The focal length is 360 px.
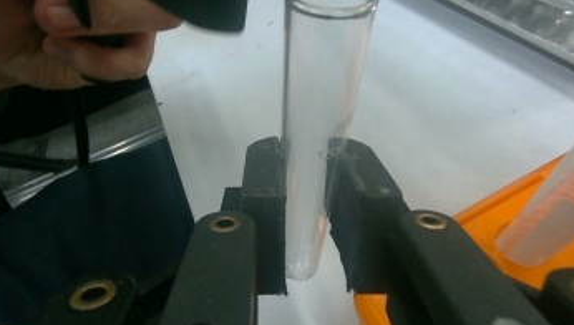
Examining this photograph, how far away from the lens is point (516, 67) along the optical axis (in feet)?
0.848

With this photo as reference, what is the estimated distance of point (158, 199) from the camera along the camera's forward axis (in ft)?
0.980

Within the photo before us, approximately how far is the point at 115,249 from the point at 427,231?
264 millimetres

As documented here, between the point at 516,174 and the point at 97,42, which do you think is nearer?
the point at 97,42

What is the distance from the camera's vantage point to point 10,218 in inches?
11.63

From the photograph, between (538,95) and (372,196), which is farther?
(538,95)

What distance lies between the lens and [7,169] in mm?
1248

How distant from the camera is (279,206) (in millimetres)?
77

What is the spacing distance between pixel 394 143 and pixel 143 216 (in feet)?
0.661

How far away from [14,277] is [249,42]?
271 mm

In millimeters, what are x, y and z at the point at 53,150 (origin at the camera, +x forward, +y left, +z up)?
(1252, 823, 43)

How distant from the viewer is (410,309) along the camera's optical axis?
0.071 meters

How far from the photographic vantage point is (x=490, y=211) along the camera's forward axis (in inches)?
5.37

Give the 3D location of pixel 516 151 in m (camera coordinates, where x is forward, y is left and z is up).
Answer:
(0.211, -0.133, 0.006)

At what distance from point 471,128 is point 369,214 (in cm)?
18.4

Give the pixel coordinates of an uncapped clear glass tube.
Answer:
(319, 130)

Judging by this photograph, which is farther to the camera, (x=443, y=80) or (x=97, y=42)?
(x=443, y=80)

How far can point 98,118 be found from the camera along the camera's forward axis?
1317 millimetres
